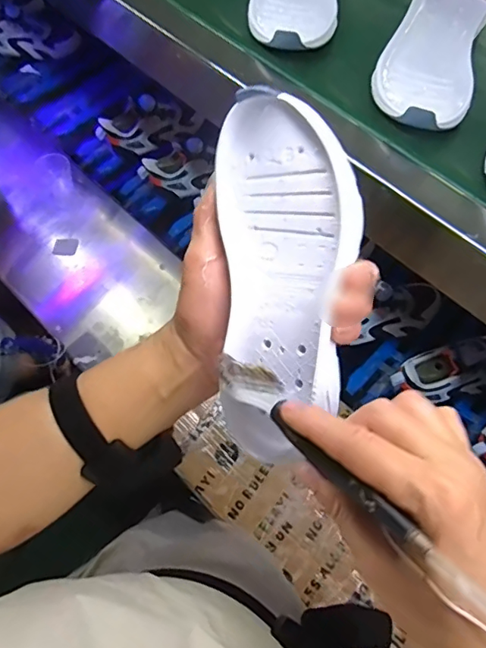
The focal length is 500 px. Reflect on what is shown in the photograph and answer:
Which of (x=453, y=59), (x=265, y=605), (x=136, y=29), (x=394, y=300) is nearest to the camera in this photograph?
(x=265, y=605)

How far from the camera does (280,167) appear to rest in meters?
0.294

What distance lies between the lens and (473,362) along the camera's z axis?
66.1 centimetres

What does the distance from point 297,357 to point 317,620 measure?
0.704ft

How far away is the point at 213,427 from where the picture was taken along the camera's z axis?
27.51 inches

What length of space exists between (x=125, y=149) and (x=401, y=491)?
32.68 inches

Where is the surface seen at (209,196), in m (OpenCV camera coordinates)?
(-0.021, -0.081, 0.316)

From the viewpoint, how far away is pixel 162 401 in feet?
1.147

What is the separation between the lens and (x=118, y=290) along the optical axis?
825mm

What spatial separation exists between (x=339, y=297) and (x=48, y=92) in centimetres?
94.0

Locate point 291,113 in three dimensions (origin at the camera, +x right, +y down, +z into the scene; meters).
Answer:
(0.027, -0.117, 0.275)

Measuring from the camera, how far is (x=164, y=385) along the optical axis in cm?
34.5

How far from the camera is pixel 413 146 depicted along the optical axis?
1.406ft

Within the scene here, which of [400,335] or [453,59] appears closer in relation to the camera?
[453,59]

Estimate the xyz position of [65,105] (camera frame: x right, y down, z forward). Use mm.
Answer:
(-343, -424, 972)

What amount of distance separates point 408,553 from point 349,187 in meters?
0.186

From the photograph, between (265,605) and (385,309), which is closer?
(265,605)

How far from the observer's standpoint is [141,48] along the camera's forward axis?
86.8 centimetres

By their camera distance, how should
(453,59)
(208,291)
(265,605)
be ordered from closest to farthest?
(208,291) → (265,605) → (453,59)

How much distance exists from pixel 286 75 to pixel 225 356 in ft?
0.996

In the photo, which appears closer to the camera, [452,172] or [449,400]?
[452,172]

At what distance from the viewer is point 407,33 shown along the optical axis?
442 millimetres

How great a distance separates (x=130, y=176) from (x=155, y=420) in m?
0.649
